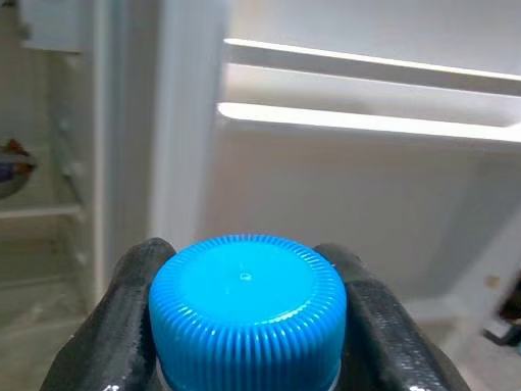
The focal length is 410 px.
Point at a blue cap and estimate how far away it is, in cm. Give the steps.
Pixel: (248, 308)
Endpoints: (152, 328), (344, 328)
Apparent span = 344 - 152 = 192 px
Actual span ≈ 3.1 cm
Distance from the camera = focal length · actual span / apparent span = 410 · 3.1 / 192 = 6.6 cm
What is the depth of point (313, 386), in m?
0.063
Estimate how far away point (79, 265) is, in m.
0.569
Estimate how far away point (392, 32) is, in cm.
33.3
